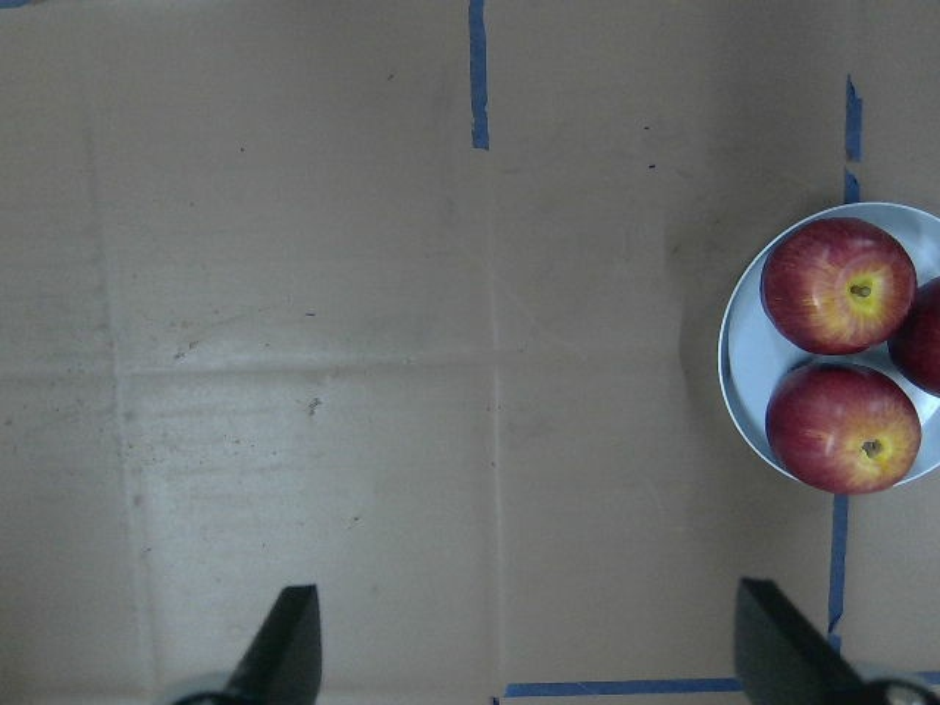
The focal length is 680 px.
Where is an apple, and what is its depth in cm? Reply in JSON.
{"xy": [840, 279], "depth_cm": 37.1}
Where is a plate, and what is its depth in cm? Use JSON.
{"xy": [755, 356], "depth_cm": 43.8}
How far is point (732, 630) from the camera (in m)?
0.470
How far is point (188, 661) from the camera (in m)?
0.476
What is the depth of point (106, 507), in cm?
46.2
